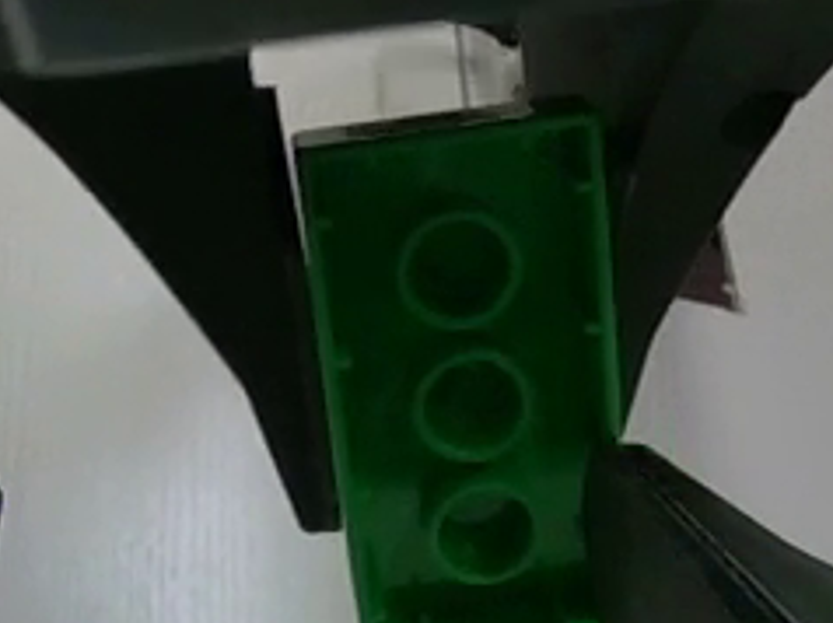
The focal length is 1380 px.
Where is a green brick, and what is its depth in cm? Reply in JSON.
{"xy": [460, 393], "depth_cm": 15.6}
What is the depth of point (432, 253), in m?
0.149
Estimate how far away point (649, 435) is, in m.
0.529
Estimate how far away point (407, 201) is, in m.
0.146
